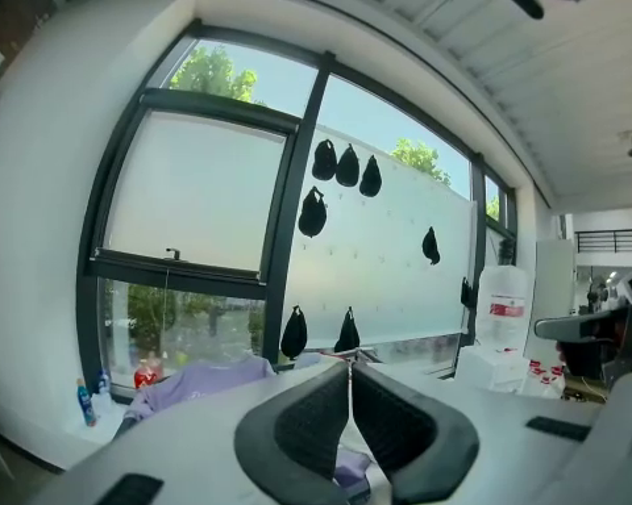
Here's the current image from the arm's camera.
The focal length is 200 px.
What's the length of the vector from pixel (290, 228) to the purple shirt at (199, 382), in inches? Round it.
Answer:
27 in
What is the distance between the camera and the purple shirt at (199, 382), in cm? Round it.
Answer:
47 cm
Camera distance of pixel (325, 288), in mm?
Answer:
1050 mm
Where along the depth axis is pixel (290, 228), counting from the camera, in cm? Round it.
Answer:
91 cm
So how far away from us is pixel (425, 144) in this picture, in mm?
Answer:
1381 mm
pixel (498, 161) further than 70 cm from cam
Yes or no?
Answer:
yes
